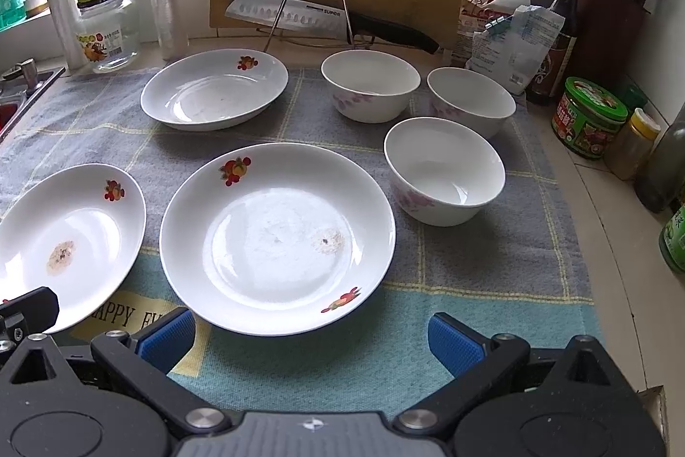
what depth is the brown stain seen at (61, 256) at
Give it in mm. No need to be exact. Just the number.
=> 280
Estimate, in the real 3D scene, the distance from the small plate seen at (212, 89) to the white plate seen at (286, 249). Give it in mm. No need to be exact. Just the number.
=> 267
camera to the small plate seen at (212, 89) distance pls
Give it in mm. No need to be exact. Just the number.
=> 437
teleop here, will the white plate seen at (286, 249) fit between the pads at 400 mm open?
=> yes
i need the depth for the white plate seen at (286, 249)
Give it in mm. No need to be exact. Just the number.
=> 294
